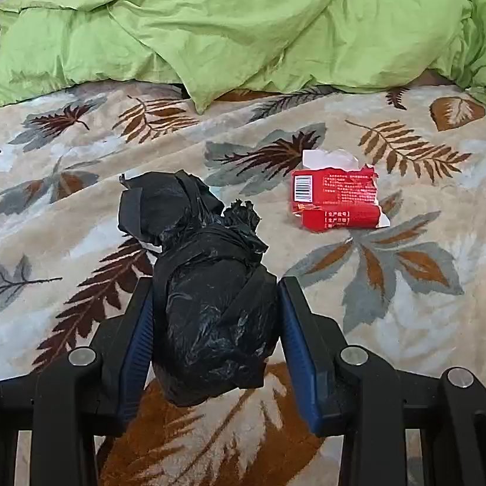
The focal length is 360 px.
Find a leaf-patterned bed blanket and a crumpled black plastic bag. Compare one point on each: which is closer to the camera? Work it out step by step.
Leaf-patterned bed blanket: pixel (397, 273), depth ≈ 26.2 cm
Crumpled black plastic bag: pixel (203, 273), depth ≈ 10.4 cm
Comparison: 10.4 < 26.2
Closer to the camera: crumpled black plastic bag
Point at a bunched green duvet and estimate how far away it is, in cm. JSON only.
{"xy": [250, 19], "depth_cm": 50.9}
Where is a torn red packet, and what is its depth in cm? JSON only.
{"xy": [334, 199], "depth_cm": 33.4}
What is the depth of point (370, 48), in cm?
55.0
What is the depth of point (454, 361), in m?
0.186
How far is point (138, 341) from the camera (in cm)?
8.7
